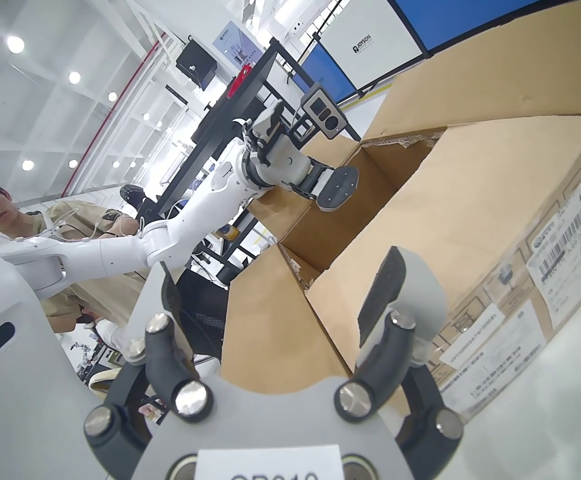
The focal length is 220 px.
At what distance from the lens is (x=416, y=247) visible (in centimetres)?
17.1

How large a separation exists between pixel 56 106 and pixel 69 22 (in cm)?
147.1

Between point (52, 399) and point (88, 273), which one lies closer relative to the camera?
point (52, 399)

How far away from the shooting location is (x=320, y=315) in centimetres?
21.1

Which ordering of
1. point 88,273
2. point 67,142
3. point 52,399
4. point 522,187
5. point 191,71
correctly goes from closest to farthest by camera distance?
1. point 522,187
2. point 52,399
3. point 88,273
4. point 191,71
5. point 67,142

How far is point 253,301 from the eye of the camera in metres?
0.303

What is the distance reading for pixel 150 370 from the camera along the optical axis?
0.066 metres

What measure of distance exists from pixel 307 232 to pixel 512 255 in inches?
12.16

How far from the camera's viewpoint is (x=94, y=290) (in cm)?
78.2

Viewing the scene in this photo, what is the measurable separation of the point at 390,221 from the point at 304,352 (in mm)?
143

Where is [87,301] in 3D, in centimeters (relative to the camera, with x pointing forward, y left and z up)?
(80.5, 73.9, -22.7)

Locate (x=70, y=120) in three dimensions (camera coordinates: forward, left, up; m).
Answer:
(4.011, 4.205, 2.377)

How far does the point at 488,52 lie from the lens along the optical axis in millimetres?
197

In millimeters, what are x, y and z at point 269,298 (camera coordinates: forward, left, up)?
(282, 19, -74)

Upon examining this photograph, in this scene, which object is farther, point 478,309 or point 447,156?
point 447,156

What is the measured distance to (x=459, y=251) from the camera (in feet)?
0.471

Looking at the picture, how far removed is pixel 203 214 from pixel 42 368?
1.082 feet

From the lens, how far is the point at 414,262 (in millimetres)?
86

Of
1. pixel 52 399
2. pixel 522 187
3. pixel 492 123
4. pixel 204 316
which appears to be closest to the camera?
pixel 522 187

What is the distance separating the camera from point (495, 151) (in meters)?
0.159

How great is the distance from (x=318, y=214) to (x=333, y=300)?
0.741 feet

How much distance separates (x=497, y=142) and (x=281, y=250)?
11.47 inches

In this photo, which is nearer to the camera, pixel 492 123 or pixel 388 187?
pixel 492 123
